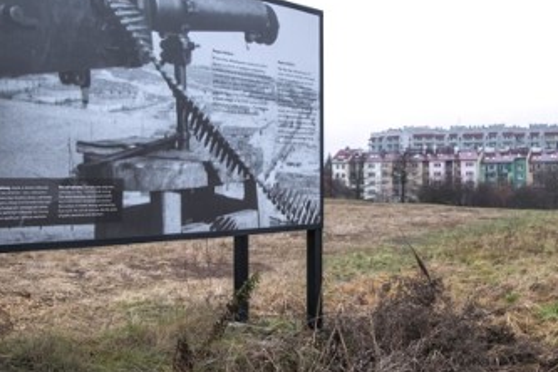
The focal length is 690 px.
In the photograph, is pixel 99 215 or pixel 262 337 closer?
pixel 99 215

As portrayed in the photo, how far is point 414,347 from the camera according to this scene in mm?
5194

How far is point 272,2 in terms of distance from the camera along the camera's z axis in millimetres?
6009

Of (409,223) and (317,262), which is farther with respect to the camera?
(409,223)

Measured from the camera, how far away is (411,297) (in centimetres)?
671

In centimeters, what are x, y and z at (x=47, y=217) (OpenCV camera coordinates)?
(-141, 19, 426)

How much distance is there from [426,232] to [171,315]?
48.9ft

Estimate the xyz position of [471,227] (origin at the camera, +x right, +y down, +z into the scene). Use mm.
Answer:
(5898, 1254, 21033)

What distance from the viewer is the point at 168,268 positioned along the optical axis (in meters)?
12.0

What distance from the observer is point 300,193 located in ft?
20.9

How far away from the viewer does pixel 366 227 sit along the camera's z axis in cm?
2176

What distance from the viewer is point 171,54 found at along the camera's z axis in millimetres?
5094

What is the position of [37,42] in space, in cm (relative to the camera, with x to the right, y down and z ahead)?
(-147, -88, 424)

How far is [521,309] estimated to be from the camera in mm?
7457

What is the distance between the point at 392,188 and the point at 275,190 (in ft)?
203

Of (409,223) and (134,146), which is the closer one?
(134,146)

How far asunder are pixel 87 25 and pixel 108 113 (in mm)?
582

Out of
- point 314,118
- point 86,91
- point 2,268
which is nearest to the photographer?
point 86,91

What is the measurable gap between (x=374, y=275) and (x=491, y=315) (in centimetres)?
322

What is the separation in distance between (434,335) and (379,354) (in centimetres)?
83

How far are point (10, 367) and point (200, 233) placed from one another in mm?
1606

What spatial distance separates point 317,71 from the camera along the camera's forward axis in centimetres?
648

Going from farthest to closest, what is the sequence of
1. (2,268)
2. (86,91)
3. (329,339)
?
(2,268), (329,339), (86,91)
